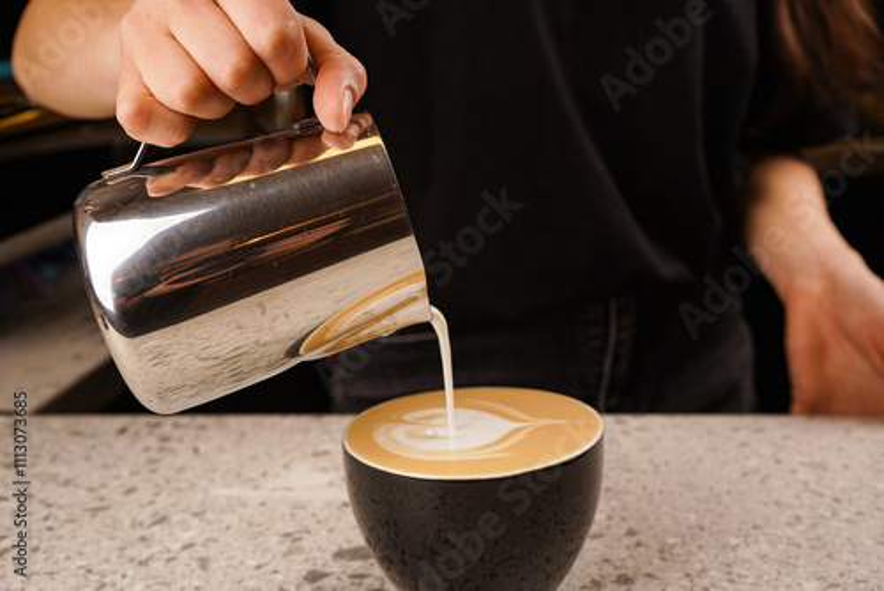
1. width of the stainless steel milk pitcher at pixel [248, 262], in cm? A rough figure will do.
around 9 centimeters
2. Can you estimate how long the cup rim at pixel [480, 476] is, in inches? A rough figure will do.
around 4 inches
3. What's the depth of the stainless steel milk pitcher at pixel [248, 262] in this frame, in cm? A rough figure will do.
around 45 centimeters
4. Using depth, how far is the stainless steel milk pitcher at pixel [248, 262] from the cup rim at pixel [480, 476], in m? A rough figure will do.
around 0.11 meters
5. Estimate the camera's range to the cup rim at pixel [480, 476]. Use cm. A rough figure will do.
around 46 centimeters
